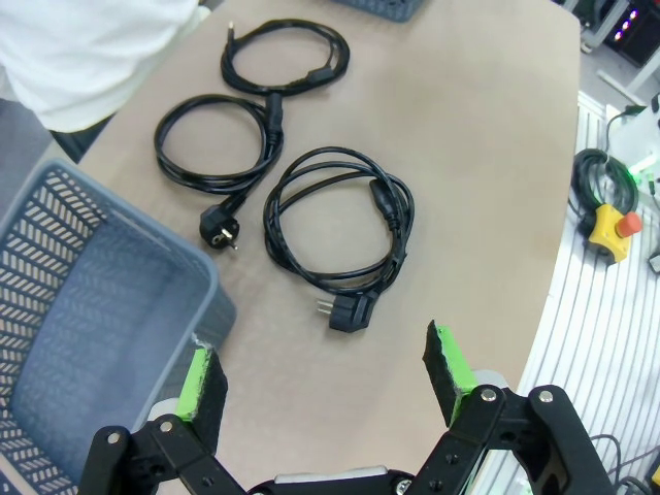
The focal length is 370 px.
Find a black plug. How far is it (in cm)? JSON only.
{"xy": [349, 311], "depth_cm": 33.8}
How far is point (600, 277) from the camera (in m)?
0.55
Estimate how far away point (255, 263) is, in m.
0.38
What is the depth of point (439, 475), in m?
0.07
